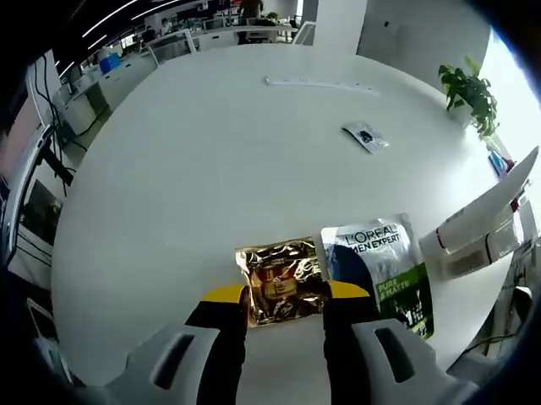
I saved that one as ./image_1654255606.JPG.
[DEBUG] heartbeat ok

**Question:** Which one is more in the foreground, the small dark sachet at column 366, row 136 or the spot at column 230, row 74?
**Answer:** The small dark sachet at column 366, row 136

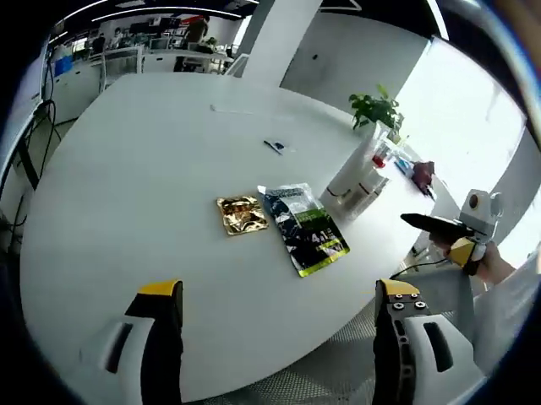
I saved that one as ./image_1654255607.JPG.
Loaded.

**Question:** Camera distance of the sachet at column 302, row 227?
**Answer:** Approx. 27.5 cm

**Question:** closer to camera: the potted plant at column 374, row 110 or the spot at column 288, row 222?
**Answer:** The spot at column 288, row 222

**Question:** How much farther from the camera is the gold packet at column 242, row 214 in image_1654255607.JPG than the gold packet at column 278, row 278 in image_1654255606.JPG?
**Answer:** 13.4 cm

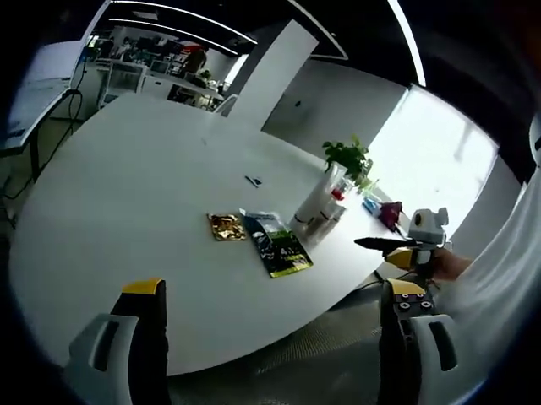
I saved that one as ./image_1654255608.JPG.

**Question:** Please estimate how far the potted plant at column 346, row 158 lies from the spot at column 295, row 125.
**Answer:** Approx. 255.4 cm

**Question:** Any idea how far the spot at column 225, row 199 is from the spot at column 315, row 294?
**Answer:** Approx. 26.7 cm

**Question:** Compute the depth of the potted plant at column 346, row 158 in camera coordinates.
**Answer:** Approx. 104.3 cm

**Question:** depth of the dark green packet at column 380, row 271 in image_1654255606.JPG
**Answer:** Approx. 13.7 cm

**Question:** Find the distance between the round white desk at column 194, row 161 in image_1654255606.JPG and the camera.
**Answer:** Approx. 20.2 cm

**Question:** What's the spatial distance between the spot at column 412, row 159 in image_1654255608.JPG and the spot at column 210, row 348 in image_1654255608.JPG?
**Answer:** Approx. 271.5 cm

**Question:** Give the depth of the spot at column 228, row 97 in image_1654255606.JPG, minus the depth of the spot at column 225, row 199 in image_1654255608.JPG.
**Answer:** -9.3 cm

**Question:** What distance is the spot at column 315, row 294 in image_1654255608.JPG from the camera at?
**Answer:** Approx. 28.7 cm

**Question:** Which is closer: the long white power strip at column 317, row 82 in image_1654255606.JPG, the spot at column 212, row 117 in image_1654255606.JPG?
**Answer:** The spot at column 212, row 117 in image_1654255606.JPG

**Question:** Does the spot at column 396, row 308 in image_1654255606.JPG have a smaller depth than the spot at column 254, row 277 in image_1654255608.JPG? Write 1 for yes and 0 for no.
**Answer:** 1

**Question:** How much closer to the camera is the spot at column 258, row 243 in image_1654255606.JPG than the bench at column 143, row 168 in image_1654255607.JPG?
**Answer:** 7.7 cm

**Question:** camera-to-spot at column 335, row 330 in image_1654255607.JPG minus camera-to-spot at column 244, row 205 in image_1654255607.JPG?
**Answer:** Approx. -8.1 cm

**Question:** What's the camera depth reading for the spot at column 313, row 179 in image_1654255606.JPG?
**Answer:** Approx. 19.1 cm

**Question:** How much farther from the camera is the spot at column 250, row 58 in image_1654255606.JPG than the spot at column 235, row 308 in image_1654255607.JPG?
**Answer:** 27.5 cm

